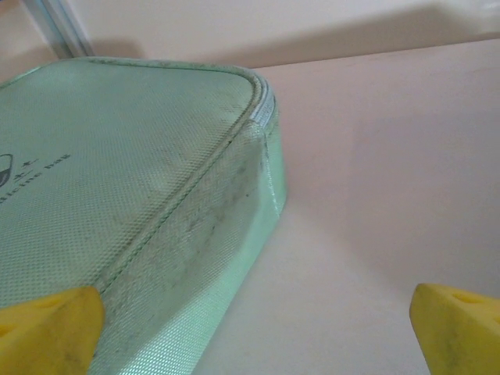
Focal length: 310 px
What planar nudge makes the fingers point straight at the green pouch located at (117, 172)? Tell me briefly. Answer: Shift it 0.064 m left and 0.016 m up.
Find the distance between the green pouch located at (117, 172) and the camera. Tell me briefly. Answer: I'd estimate 0.142 m.
